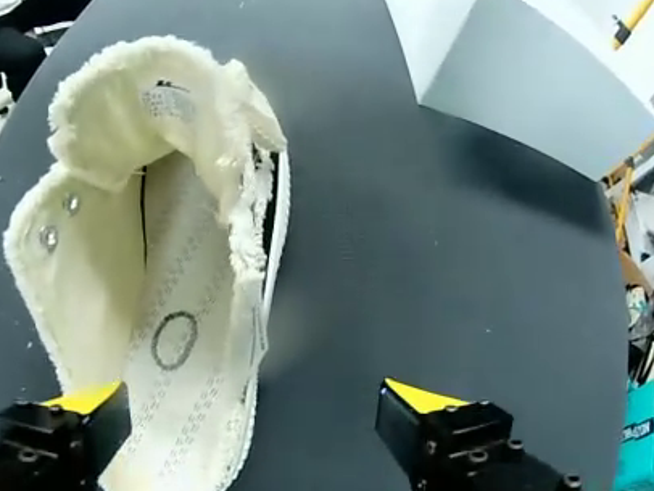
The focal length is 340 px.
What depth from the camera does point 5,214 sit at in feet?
0.541

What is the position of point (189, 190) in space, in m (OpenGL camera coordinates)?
(-0.084, 0.035, -0.196)

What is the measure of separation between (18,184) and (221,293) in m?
0.190

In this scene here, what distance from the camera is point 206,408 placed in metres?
0.150

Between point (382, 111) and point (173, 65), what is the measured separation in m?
0.211

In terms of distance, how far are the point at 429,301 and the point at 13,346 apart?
0.275 m

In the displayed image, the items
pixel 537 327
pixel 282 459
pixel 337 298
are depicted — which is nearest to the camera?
pixel 282 459

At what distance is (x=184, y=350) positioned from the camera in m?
0.159

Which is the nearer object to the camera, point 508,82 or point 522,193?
point 508,82

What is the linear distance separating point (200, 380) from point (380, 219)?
5.98 inches

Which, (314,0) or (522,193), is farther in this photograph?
(314,0)

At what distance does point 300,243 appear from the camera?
0.686ft

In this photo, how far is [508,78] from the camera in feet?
0.768

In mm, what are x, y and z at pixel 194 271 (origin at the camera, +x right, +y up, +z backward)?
(-73, -14, -176)

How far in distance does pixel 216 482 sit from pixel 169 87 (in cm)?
15.7

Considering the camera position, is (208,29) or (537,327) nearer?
(537,327)

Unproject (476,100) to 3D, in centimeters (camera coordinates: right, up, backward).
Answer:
(14.1, 13.0, -26.8)

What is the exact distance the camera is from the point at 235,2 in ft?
0.990

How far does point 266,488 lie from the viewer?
0.496ft

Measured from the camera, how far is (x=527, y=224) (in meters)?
0.269

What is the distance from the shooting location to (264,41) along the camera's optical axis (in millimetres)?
278

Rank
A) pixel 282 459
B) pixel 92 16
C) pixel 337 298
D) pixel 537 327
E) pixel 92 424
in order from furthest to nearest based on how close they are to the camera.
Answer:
pixel 92 16, pixel 537 327, pixel 337 298, pixel 282 459, pixel 92 424

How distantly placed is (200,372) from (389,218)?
155 millimetres
